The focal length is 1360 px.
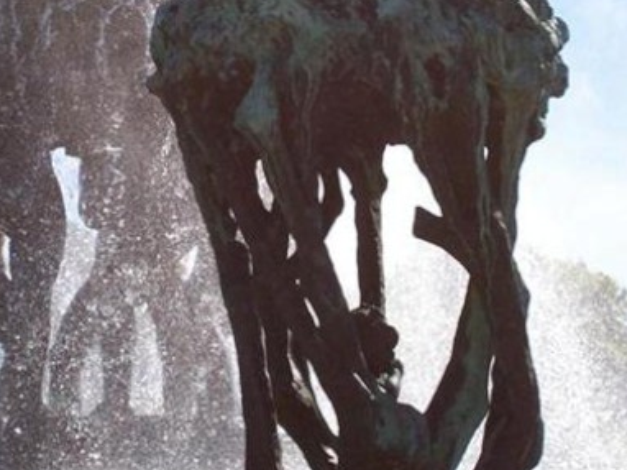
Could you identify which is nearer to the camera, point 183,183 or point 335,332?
point 335,332

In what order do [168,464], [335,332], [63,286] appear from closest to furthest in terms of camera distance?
[335,332] → [168,464] → [63,286]

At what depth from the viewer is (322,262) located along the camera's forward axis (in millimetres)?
3823

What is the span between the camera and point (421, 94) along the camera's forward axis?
404cm

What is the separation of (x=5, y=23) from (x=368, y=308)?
606 cm

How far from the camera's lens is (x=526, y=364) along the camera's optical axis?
160 inches

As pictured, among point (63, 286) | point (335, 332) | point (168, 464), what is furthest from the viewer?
point (63, 286)

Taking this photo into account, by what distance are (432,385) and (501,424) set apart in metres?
6.96

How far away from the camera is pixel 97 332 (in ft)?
29.9

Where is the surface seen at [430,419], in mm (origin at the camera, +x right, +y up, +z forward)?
(337, -530, 3950)

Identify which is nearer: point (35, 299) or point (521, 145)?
point (521, 145)

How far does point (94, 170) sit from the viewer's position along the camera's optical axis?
9.58 m

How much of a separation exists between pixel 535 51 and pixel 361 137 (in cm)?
61

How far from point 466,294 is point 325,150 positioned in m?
0.66

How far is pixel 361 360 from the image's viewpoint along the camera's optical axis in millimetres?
3744

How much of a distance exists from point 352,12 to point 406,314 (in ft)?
25.8

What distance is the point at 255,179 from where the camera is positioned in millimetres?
4169

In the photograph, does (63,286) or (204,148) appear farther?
(63,286)

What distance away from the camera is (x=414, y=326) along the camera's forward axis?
1179 centimetres

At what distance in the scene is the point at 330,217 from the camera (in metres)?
4.53

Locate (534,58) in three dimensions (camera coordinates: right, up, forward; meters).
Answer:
(0.69, 0.55, 4.25)

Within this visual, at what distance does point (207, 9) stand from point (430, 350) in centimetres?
747

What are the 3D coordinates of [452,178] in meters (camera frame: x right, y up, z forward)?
(0.41, 0.17, 4.09)
